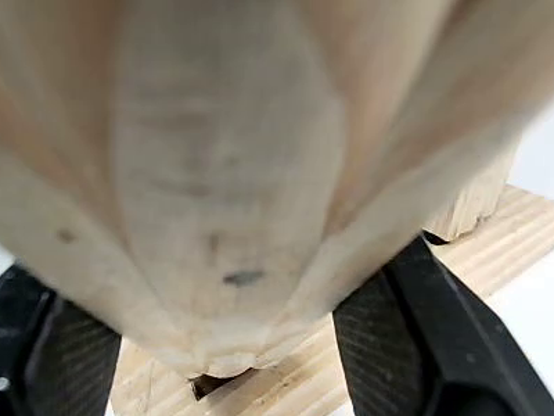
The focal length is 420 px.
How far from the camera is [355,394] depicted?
0.08 metres

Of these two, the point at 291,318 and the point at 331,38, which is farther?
the point at 291,318

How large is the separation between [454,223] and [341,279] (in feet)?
0.54

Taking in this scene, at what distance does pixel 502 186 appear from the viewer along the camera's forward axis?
232 millimetres

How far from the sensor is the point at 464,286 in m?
0.07

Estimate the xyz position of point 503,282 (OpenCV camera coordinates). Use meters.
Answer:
(0.106, 0.035, 0.219)

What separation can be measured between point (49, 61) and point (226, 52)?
17 millimetres

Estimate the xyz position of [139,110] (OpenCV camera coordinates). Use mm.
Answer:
(-14, -10, 40)

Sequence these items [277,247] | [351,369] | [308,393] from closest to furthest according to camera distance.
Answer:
[277,247]
[351,369]
[308,393]

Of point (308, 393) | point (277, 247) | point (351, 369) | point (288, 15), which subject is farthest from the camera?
point (308, 393)

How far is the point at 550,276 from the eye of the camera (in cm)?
21.9

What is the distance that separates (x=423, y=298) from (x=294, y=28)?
0.04 metres

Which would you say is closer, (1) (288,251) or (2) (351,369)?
(1) (288,251)

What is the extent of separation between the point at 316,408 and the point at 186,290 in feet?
0.42

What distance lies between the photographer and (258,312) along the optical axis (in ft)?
0.24

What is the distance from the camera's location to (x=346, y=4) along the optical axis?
0.04 m

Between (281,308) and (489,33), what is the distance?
0.160 feet

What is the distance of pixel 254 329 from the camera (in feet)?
0.26

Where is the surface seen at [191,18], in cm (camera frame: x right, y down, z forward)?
(-0.7, -1.6, 3.5)

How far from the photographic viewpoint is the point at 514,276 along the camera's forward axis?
8.76 inches

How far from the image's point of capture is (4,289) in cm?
6.0

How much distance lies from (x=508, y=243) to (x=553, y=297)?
0.094 ft

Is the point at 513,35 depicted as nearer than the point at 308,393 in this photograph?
Yes
